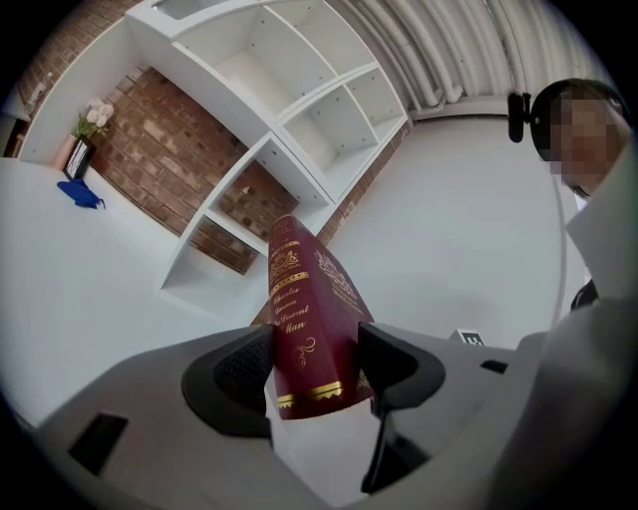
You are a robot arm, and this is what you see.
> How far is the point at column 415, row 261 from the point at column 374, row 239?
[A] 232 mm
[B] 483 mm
A
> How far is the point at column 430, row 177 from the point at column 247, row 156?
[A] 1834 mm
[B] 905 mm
B
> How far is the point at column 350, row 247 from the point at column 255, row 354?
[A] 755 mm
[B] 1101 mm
A
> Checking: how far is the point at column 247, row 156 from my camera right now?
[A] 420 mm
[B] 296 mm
B
